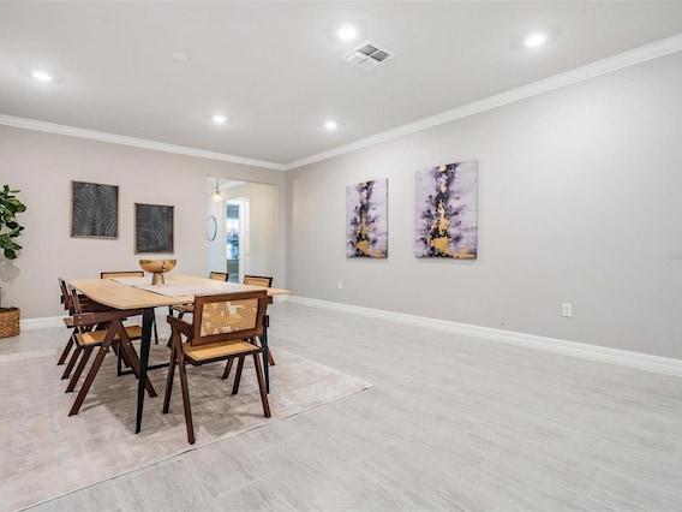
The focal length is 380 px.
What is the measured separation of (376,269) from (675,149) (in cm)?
341

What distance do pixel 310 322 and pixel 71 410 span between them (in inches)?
125

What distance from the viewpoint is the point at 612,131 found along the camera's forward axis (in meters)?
3.42

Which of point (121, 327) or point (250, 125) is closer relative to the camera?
point (121, 327)

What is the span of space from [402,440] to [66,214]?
5.17 metres

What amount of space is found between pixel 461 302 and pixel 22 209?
5231mm

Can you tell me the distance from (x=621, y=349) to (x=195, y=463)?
3.52 m

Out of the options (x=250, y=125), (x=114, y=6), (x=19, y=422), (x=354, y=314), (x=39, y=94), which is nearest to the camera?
(x=19, y=422)

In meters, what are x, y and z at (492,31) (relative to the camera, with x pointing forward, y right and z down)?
(2.91, 1.15, -1.70)

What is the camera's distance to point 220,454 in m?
1.81

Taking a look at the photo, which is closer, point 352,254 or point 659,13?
point 659,13

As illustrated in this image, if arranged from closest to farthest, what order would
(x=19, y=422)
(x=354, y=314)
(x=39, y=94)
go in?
1. (x=19, y=422)
2. (x=39, y=94)
3. (x=354, y=314)

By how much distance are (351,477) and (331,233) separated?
486 centimetres

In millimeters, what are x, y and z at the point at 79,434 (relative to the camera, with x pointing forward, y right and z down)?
(1962, -1396, 952)

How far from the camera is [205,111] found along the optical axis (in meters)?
4.41

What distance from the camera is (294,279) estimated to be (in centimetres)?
710

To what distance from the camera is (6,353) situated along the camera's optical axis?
3.45 m

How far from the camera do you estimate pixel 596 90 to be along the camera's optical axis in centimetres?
350

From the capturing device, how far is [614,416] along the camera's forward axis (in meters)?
2.34

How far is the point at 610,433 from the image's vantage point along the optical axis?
2.13m

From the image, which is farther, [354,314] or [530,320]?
[354,314]

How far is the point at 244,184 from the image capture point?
27.6 ft

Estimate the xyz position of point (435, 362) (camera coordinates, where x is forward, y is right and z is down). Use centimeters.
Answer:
(339, 83, 94)
